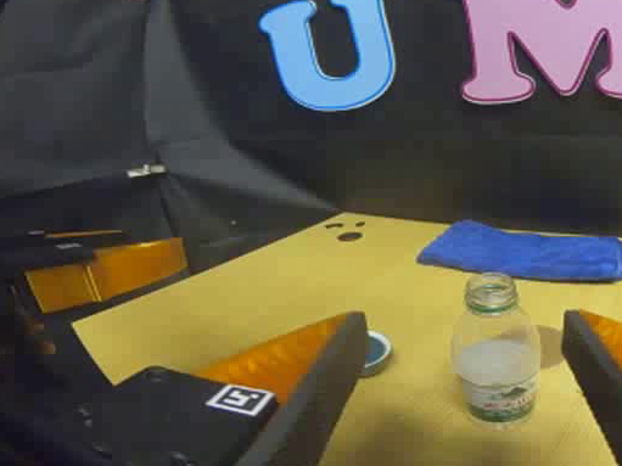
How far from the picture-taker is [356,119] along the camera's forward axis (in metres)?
0.739

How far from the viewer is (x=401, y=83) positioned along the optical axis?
64.2 centimetres

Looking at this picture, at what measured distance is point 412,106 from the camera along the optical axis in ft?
2.135

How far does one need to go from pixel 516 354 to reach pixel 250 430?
0.790ft

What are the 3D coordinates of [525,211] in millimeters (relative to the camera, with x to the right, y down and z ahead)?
(364, -42, 614)

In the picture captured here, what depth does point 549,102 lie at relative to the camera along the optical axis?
493 mm

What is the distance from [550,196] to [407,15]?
43.2 cm

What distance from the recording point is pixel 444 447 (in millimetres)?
314

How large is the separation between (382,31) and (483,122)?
0.259 m

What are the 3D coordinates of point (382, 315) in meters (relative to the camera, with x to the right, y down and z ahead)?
(0.101, 0.138, 0.574)

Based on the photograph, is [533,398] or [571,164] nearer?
[533,398]

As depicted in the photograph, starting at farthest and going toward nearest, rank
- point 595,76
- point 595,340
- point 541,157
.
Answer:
point 541,157, point 595,76, point 595,340

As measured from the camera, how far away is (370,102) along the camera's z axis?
703mm

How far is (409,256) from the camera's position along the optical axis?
739 mm

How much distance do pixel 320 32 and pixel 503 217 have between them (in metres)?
0.533

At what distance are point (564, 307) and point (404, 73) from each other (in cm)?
50.4

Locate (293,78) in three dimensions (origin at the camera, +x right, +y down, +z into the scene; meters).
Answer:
(-0.054, -0.357, 0.784)

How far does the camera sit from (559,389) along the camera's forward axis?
0.328 meters

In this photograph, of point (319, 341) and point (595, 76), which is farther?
point (595, 76)

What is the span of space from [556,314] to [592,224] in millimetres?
222

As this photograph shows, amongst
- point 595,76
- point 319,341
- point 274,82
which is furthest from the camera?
point 274,82

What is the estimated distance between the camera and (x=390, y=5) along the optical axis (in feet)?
1.907

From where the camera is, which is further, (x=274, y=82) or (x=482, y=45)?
(x=274, y=82)
